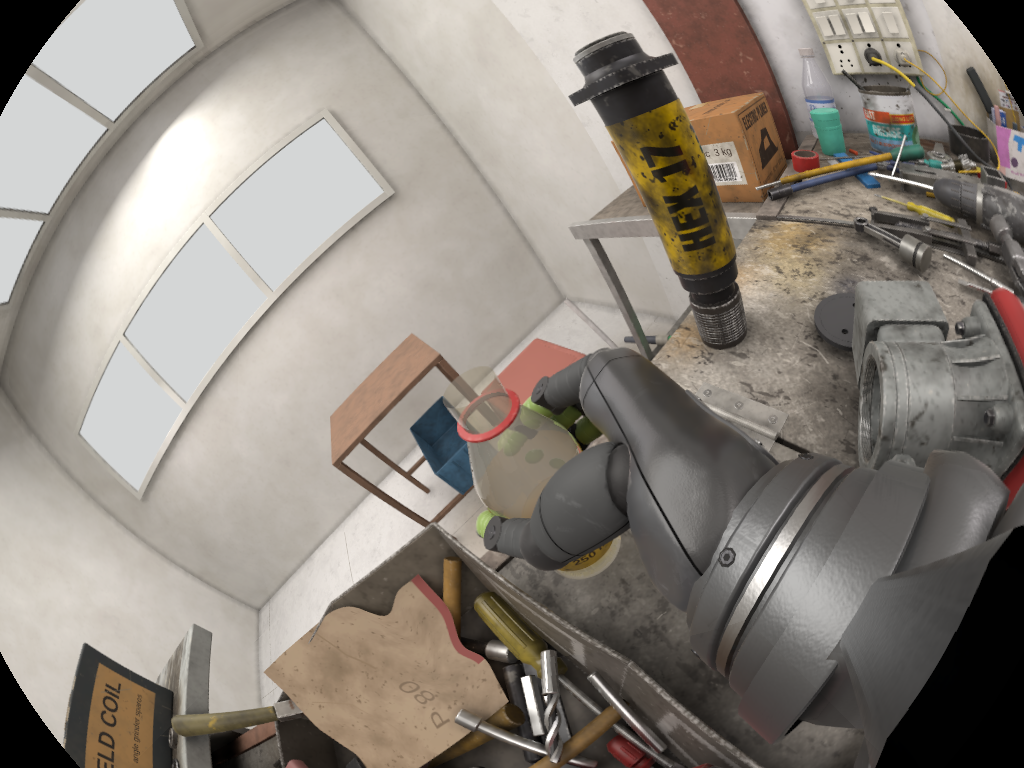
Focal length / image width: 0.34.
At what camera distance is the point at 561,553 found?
0.350 ft

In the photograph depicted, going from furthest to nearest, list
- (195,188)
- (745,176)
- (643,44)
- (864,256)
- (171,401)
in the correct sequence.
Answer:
(171,401) > (195,188) > (643,44) > (745,176) > (864,256)

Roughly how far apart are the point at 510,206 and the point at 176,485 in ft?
8.632

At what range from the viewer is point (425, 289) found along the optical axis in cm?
181.5

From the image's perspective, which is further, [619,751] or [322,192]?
[322,192]

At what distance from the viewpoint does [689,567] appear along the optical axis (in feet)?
0.199

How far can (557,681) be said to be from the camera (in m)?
0.149

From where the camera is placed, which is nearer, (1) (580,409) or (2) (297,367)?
(1) (580,409)

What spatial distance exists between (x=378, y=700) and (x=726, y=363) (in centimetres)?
39.6

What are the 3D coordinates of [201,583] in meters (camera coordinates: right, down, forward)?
(-2.210, 1.420, 1.474)

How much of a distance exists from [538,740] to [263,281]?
1886mm

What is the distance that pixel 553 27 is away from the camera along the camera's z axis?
0.683 meters

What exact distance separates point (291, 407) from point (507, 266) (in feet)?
4.863

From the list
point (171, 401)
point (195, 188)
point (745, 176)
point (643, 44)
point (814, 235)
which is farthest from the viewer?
point (171, 401)

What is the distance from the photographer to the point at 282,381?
5.146ft

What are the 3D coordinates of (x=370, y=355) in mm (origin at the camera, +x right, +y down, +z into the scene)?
(-765, -154, 1775)

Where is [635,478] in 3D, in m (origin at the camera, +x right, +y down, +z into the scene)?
(0.032, 0.024, 0.083)

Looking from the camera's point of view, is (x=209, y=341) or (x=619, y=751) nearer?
(x=619, y=751)

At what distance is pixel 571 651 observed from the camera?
163 mm

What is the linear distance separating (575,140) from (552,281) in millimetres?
1121

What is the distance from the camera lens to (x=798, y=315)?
0.808 feet

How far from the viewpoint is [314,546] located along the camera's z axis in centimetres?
189.2

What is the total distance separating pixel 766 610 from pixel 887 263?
0.420m
